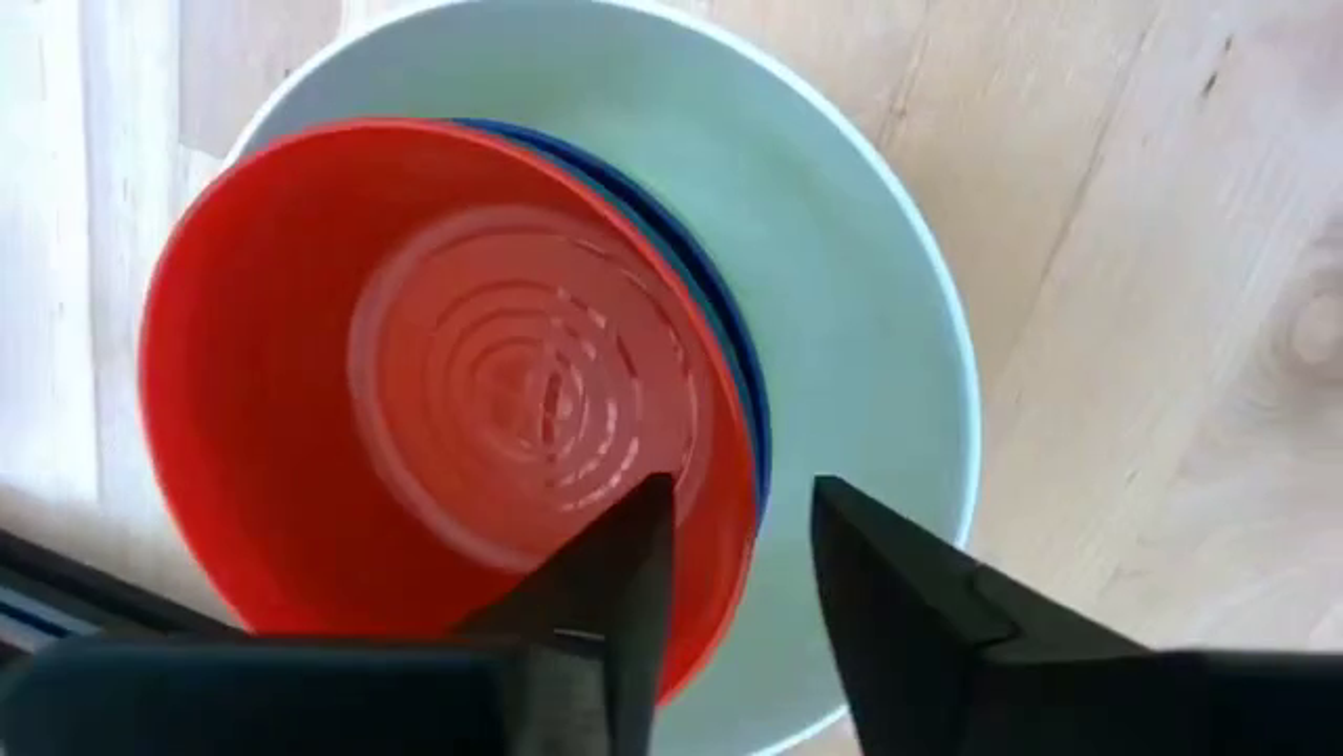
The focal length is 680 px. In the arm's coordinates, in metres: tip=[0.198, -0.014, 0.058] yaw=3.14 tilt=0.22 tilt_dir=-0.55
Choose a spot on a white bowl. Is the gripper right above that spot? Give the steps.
White bowl: pixel (882, 316)
Where the gripper would land: (770, 396)
Error right in the image ≈ 0.026 m
Error up in the image ≈ 0.023 m
Image right, in the arm's axes = (cos(yaw), sin(yaw)) = (cos(3.14), sin(3.14)) = (-1.000, 0.002)
Image up, in the arm's axes = (-sin(yaw), cos(yaw)) = (-0.002, -1.000)
Move = error right × image right + error up × image up = 0.026 × (-1.000, 0.002) + 0.023 × (-0.002, -1.000) = (-0.026, -0.023) m
Target = tip + move = (0.198, -0.014) + (-0.026, -0.023) = (0.172, -0.037) m
Length of the move = √((-0.026)² + (-0.023)²) = 0.035 m
Lined up (within 0.02 m)? 0.035 ≥ 0.02, so no
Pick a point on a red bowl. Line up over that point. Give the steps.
Red bowl: pixel (452, 400)
Where the gripper would land: (770, 396)
Error right in the image ≈ -0.065 m
Error up in the image ≈ 0.008 m
Image right, in the arm's axes = (cos(yaw), sin(yaw)) = (cos(3.14), sin(3.14)) = (-1.000, 0.002)
Image up, in the arm's axes = (-sin(yaw), cos(yaw)) = (-0.002, -1.000)
Move = error right × image right + error up × image up = -0.065 × (-1.000, 0.002) + 0.008 × (-0.002, -1.000) = (0.065, -0.008) m
Target = tip + move = (0.198, -0.014) + (0.065, -0.008) = (0.263, -0.022) m
Length of the move = √(0.065² + (-0.008)²) = 0.065 m
Lined up before moving (within 0.02 m)? 0.065 ≥ 0.02, so no
